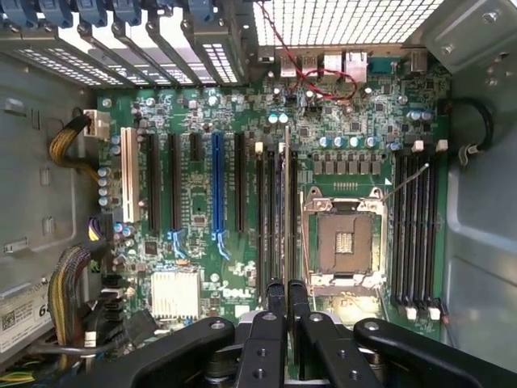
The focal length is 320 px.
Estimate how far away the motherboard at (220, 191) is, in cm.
29.5
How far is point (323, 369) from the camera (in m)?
0.08
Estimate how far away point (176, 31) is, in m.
0.18
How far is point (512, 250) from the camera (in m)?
0.21
